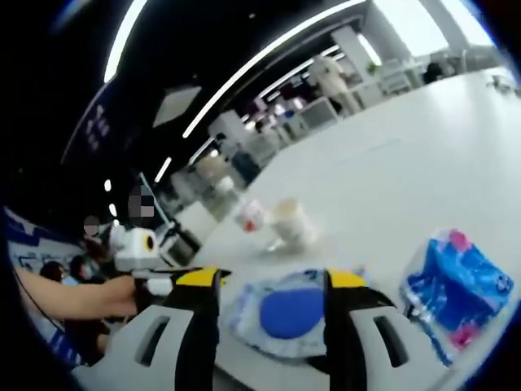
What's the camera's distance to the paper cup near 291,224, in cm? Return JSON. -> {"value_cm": 27.4}
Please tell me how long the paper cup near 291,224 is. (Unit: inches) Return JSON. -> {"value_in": 3.5}
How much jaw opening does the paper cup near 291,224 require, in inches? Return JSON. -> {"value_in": 2.3}
